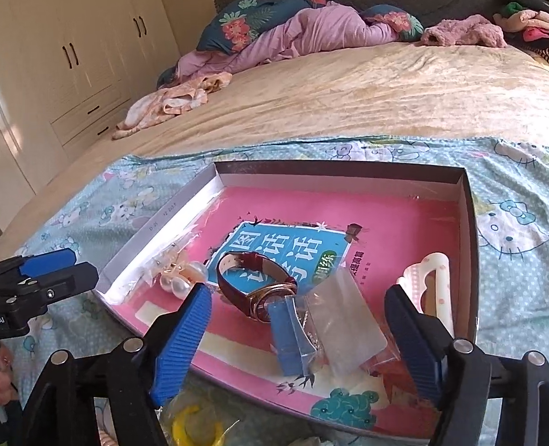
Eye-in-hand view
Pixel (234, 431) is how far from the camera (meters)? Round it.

0.14 m.

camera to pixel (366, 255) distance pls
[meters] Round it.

0.21 m.

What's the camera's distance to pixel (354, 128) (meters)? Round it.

0.40 m.

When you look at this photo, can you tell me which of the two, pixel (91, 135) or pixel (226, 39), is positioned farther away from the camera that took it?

Pixel (91, 135).

